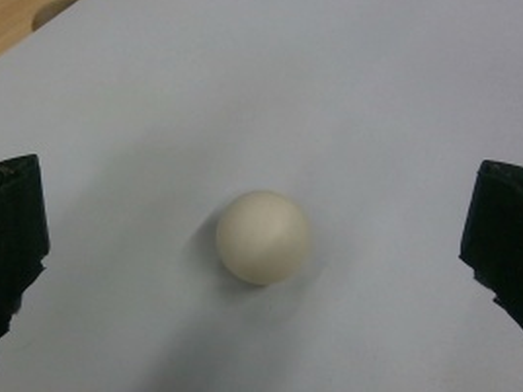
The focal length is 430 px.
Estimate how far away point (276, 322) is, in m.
0.18
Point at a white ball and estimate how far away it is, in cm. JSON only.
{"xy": [264, 246], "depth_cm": 16.8}
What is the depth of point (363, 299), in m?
0.19
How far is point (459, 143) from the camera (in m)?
0.24
